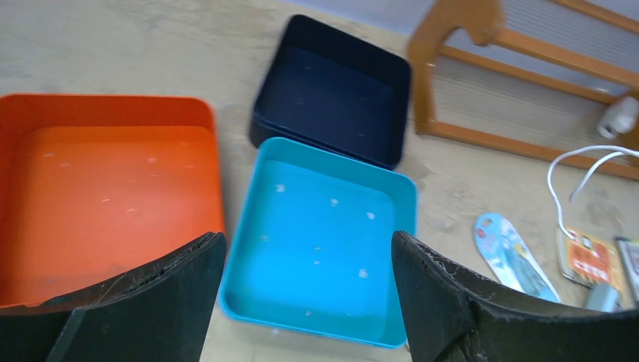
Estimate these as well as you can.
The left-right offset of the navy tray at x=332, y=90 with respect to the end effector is 2.0 centimetres to the right.
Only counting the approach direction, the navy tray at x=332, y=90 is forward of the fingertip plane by 33.1 centimetres.
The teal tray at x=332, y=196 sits 25.3 centimetres from the gripper's fingertips.
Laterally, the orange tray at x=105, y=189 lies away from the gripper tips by 21.4 centimetres to the left.
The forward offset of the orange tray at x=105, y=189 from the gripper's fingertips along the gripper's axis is 13.4 centimetres.
